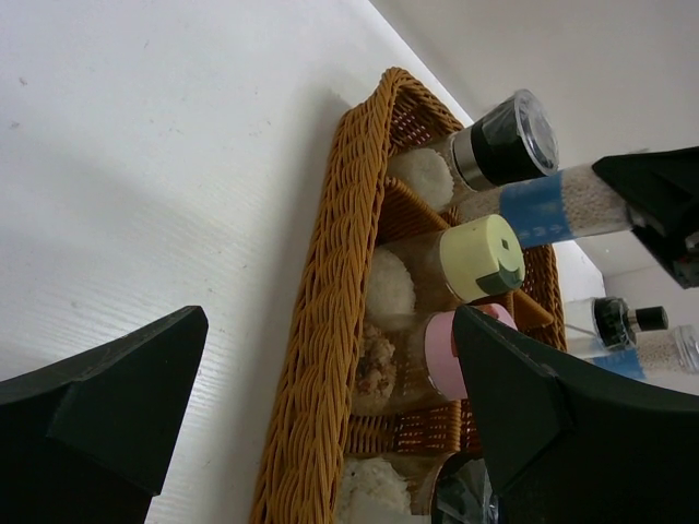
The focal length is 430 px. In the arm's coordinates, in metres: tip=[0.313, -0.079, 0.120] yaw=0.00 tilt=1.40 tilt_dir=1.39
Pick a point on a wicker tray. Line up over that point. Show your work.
Wicker tray: pixel (367, 207)
Going straight down, the gripper lands at: (185, 363)
Gap right in the picture: about 0.067 m
Gap up in the picture: about 0.093 m
Picture right, in the arm's axes = (cos(yaw), sin(yaw)) = (cos(0.00), sin(0.00)) = (1.000, 0.000)
Picture up, in the arm's axes = (-sin(yaw), cos(yaw)) = (0.000, 1.000)
Move = gap right * picture right + gap up * picture up = 0.067 * (1.000, 0.000) + 0.093 * (0.000, 1.000) = (0.067, 0.093) m
Target = tip + move = (0.313, -0.079) + (0.067, 0.093) = (0.380, 0.014) m
Distance to move = sqrt(0.067^2 + 0.093^2) = 0.115 m
Lined up before moving (within 0.02 m)? 0.115 >= 0.02, so no
